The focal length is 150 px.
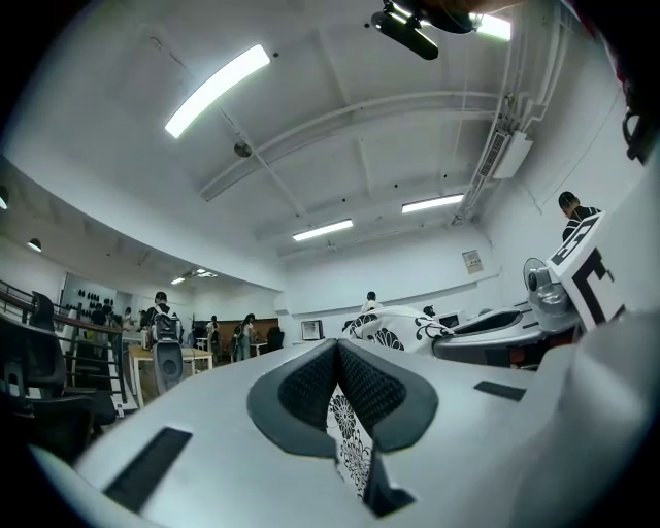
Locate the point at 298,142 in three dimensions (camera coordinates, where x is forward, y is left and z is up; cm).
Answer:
(175.9, 44.1, 160.5)

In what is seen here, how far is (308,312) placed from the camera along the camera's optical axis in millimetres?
3744

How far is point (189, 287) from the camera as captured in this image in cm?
518.1

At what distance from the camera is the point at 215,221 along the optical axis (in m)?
2.328

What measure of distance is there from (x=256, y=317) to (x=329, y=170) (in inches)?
164.53

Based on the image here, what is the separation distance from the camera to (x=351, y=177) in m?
2.411

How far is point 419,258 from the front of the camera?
3.306m

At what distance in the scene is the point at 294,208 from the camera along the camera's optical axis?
2937 mm

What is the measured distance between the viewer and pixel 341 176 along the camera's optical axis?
7.791ft

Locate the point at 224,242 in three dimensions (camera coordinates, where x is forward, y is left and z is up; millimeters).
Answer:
(2476, 1936, 353)

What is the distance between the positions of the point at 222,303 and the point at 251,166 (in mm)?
4700

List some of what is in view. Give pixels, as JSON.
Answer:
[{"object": "cushion", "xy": [398, 330]}]

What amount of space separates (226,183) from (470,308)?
526.3 centimetres

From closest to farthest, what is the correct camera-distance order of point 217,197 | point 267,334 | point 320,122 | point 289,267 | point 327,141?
point 320,122 < point 327,141 < point 217,197 < point 267,334 < point 289,267

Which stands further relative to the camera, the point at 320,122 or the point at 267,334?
the point at 267,334

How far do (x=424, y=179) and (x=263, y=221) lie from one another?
334.0cm

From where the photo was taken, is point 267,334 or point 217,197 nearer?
point 217,197

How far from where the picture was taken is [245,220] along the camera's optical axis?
9.877 ft
